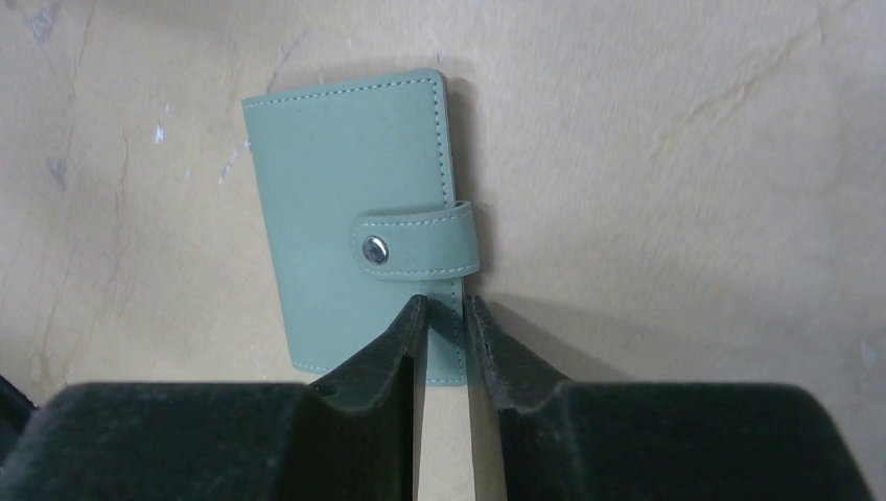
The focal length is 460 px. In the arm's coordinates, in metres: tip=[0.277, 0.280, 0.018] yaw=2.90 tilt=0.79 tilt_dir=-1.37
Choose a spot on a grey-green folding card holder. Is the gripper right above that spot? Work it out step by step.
Grey-green folding card holder: at (367, 221)
Spot straight below the gripper: (446, 304)
Error right in the image: about -0.023 m
Error up in the image: about 0.027 m
Image right, in the arm's axes = (cos(yaw), sin(yaw)) = (cos(2.90), sin(2.90)) = (-0.971, 0.239)
Image up, in the arm's axes = (-sin(yaw), cos(yaw)) = (-0.239, -0.971)
Move = error right * image right + error up * image up = -0.023 * (-0.971, 0.239) + 0.027 * (-0.239, -0.971) = (0.016, -0.032) m
New position = tip + move = (0.277, 0.280) + (0.016, -0.032) = (0.293, 0.248) m
Distance to move = sqrt(0.016^2 + (-0.032)^2) = 0.036 m
Lined up (within 0.02 m)? 0.036 >= 0.02, so no
